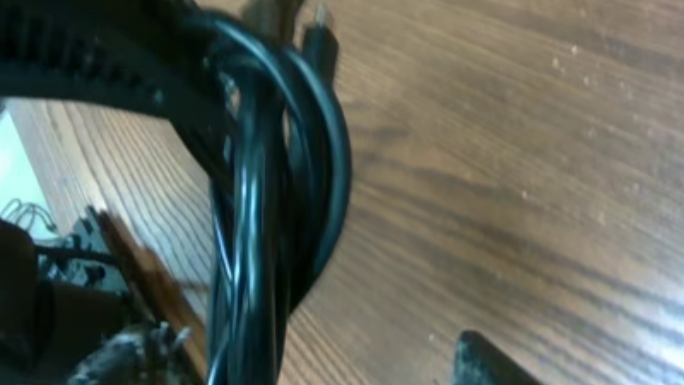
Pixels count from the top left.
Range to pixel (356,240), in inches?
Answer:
12.8 in
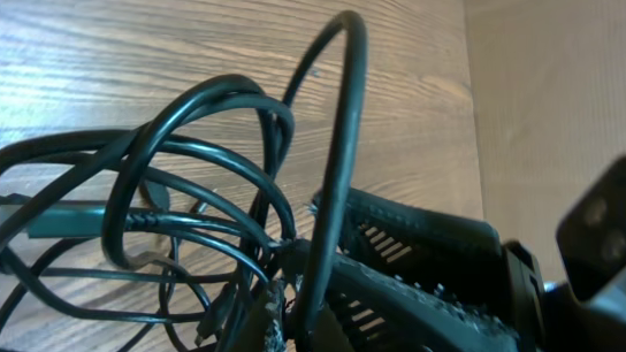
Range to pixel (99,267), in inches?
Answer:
10.1 in
